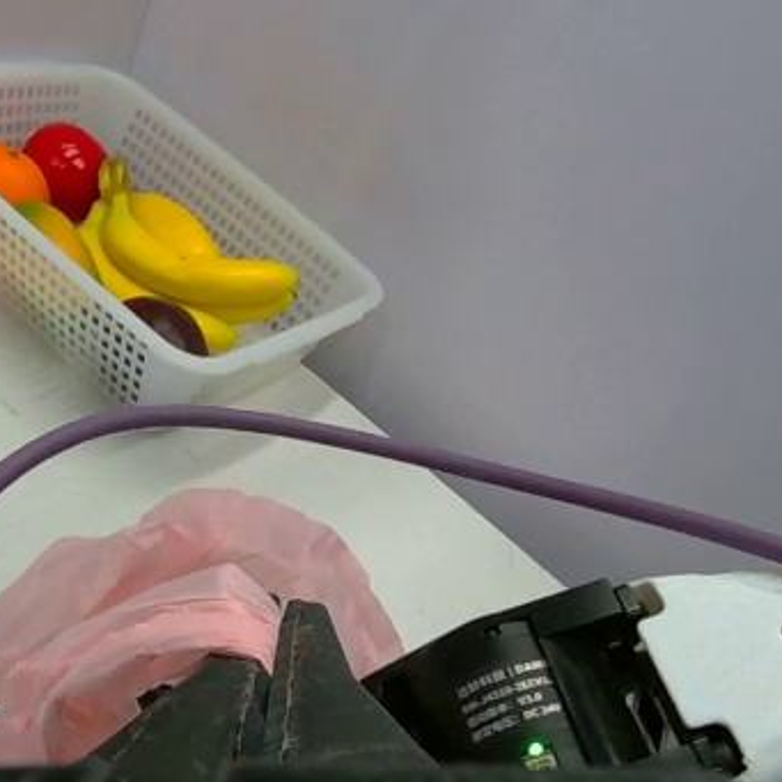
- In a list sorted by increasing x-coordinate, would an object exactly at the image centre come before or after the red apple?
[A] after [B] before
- A
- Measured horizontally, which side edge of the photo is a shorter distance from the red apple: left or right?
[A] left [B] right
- A
